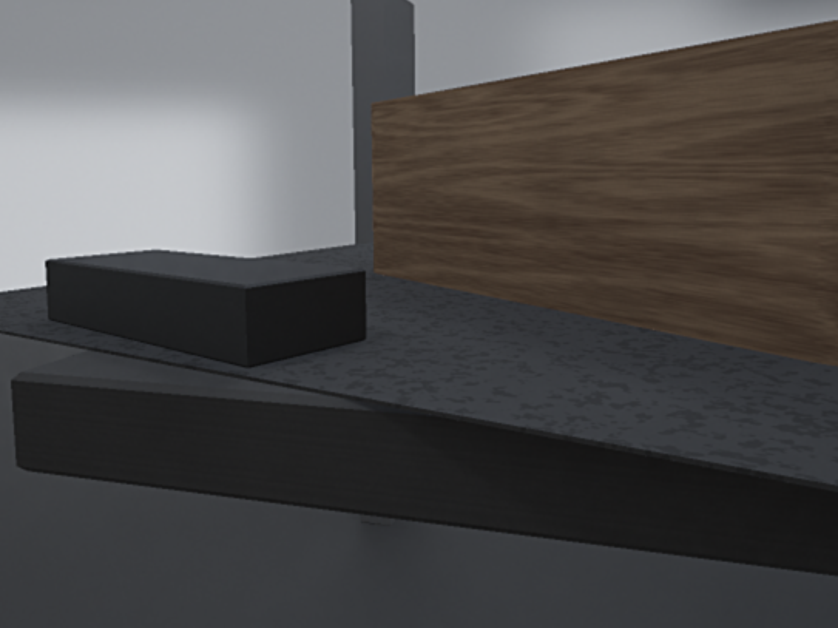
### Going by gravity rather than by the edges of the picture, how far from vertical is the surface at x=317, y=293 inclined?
Around 0 degrees.

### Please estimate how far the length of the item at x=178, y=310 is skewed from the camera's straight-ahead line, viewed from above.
Around 51 degrees.

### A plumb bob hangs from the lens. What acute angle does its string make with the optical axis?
Around 80 degrees.

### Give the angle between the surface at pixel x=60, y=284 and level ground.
Around 90 degrees.

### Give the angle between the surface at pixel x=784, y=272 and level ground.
Around 90 degrees.

